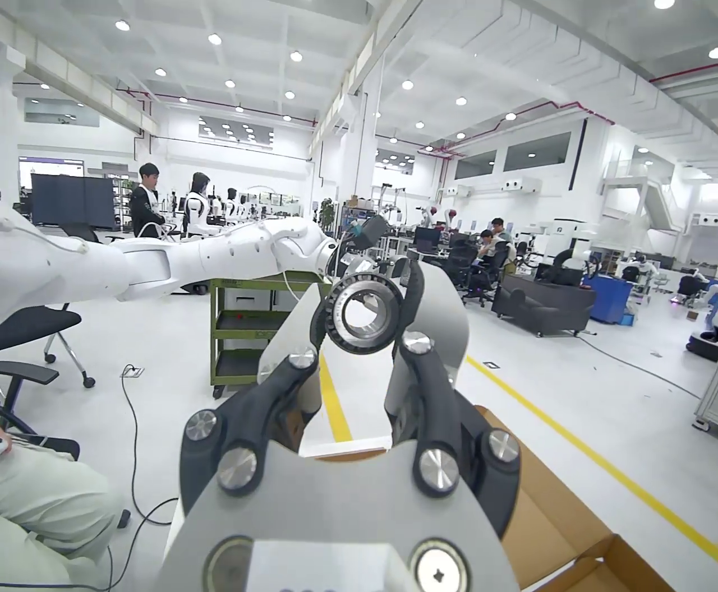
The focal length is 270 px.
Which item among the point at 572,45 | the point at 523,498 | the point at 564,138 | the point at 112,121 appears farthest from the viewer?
the point at 112,121

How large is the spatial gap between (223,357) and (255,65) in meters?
5.476

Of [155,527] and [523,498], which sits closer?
[523,498]

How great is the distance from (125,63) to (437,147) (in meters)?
6.733

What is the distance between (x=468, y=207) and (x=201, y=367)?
21.601 ft

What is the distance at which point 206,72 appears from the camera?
5043 millimetres

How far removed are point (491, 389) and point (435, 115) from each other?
18.914 feet

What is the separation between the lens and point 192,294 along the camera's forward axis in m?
3.127

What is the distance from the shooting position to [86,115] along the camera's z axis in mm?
5555

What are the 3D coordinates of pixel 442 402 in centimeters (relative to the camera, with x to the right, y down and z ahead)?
(2.4, 3.2, 7.1)

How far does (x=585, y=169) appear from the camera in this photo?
15.538ft

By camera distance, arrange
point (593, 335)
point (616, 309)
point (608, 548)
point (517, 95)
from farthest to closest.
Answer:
point (517, 95) > point (616, 309) > point (593, 335) > point (608, 548)

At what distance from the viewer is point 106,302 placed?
8.544ft

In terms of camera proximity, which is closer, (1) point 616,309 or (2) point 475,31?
(2) point 475,31

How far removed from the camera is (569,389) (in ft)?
7.004

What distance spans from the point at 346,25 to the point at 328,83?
1.648 m

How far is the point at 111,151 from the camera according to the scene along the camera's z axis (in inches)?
235.32

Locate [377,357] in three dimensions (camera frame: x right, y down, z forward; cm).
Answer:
(20.8, 61.4, 226.2)

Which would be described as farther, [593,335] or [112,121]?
[112,121]

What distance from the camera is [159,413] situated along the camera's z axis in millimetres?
1417

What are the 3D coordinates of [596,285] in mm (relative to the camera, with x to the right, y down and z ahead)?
(3478, 15, 3616)

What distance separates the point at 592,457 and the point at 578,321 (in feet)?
7.059

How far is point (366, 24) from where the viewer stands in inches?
134.22
